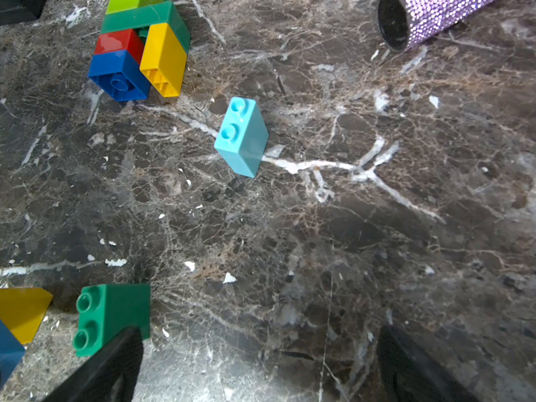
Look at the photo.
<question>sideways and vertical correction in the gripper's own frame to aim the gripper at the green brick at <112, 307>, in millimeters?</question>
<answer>Move the gripper 78 mm left and 28 mm down.</answer>
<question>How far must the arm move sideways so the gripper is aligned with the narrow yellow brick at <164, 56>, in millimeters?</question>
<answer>Estimate: 70 mm left.</answer>
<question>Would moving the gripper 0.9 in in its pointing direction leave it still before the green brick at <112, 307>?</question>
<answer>yes</answer>
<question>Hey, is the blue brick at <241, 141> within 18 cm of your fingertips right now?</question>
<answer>yes</answer>
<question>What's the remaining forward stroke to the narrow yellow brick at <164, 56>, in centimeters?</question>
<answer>Looks like 15.0 cm.</answer>
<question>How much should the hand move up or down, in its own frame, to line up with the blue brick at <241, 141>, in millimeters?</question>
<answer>For the arm to point straight at the blue brick at <241, 141>, its up/down shift in the gripper's own frame is 46 mm up.</answer>
